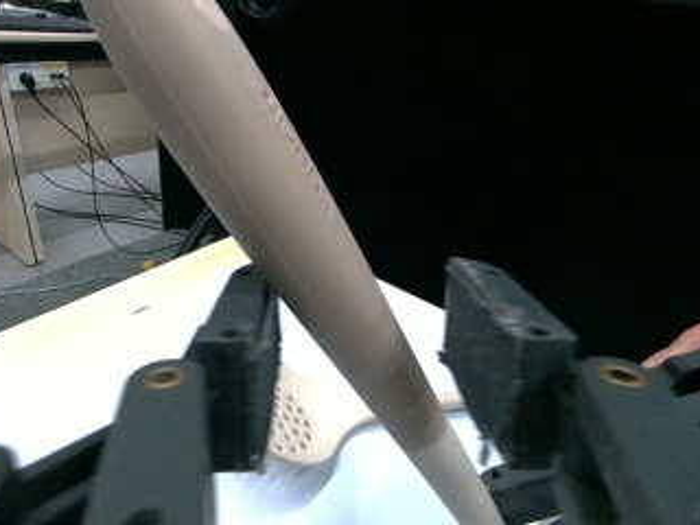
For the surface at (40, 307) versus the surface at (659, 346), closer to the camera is the surface at (659, 346).
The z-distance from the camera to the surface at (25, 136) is 56.1 inches.
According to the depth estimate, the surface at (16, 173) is 57.3 inches from the camera.
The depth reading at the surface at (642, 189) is 39.4 inches.
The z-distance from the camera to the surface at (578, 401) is 2.8 inches.
